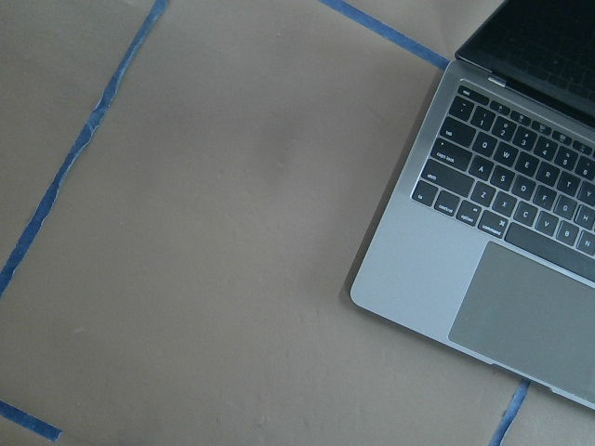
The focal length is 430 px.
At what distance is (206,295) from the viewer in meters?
0.333

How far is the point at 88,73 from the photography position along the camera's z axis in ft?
1.094

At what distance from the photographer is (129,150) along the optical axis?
13.12 inches

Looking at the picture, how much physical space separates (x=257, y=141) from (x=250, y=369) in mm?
177

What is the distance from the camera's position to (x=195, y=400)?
0.329 meters

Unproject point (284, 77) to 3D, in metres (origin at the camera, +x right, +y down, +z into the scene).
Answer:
(-0.010, -0.118, 0.344)

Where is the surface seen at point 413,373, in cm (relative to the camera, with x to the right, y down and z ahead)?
(9.1, 11.7, 34.2)

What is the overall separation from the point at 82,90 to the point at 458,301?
1.103 feet

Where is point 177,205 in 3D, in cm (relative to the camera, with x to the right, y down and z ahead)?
(-9.3, -1.5, 33.4)

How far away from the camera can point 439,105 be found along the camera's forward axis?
34.6cm

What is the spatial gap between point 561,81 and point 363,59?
15.2cm

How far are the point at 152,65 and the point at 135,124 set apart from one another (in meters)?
0.049

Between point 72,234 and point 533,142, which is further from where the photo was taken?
point 533,142

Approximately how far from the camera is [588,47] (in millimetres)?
291

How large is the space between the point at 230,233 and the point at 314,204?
0.070 meters

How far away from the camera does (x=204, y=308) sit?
1.091 ft

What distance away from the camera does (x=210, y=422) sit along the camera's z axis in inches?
12.97

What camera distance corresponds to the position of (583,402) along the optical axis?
34.6 centimetres

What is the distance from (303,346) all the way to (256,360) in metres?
0.038
